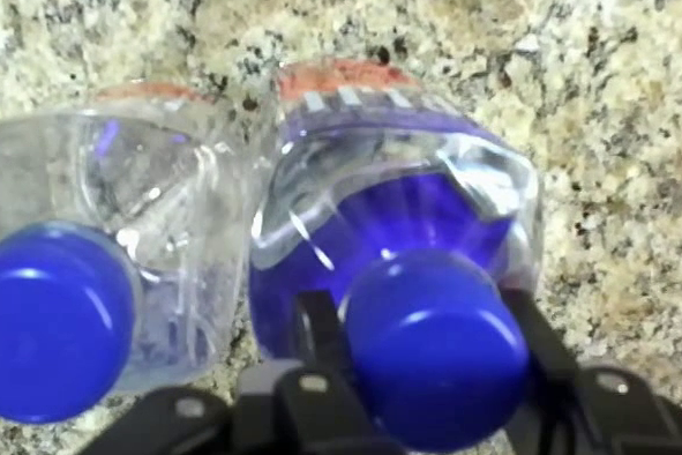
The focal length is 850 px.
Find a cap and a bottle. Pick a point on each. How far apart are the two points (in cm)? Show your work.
Cap: at (37, 316), depth ≈ 13.1 cm
Bottle: at (396, 222), depth ≈ 16.4 cm
Offset in the image plane ≈ 6.3 cm
Depth offset = 16.4 - 13.1 = 3.3 cm
Total distance = √(offset in the image plane² + depth offset²) = √(6.3² + 3.3²) = 7.1 cm
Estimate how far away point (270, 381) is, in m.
0.138
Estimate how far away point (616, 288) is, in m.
0.326
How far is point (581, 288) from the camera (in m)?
0.326
